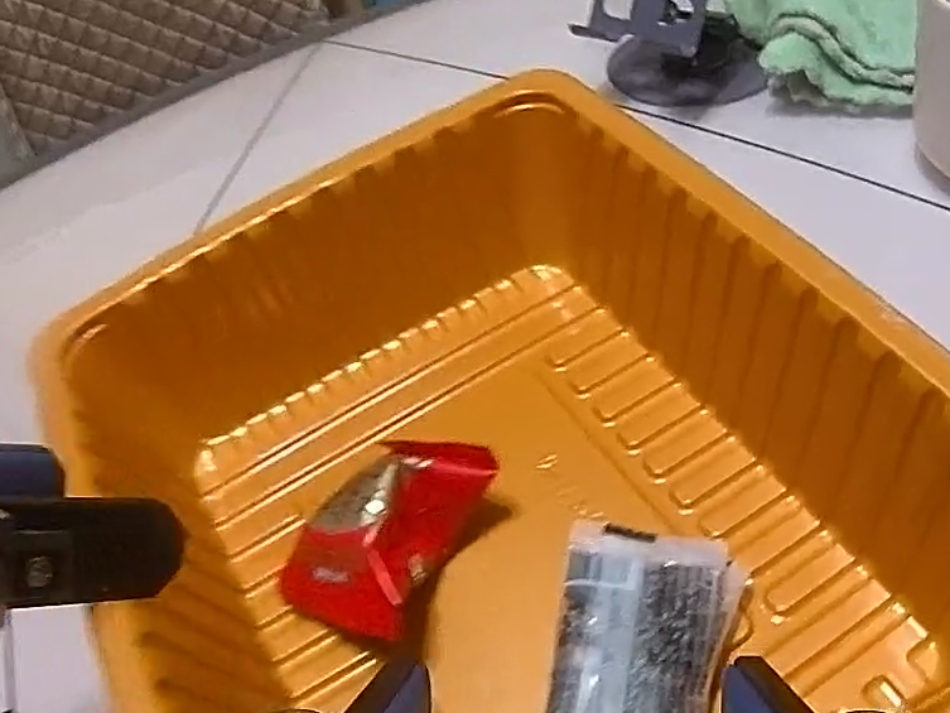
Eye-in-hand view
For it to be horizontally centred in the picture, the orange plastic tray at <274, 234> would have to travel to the right.
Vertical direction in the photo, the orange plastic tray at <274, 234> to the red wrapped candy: down.
